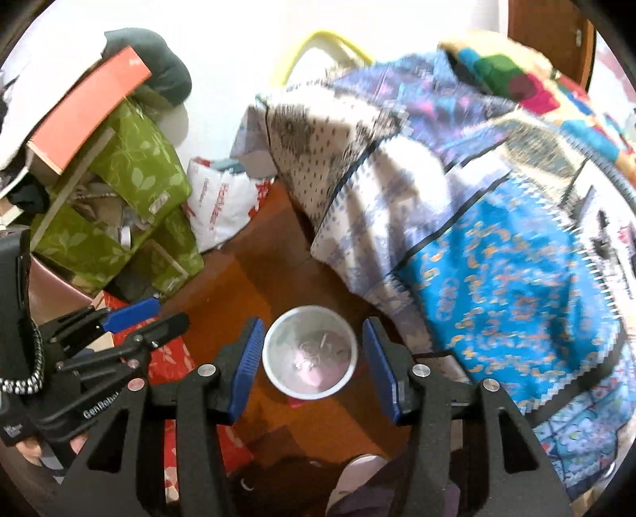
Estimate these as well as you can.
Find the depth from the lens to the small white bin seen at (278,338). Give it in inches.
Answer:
19.1
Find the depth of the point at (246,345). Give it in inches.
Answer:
3.7
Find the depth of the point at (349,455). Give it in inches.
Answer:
18.1
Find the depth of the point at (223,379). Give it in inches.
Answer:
3.0
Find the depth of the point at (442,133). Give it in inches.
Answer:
9.4
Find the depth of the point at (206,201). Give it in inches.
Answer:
28.1
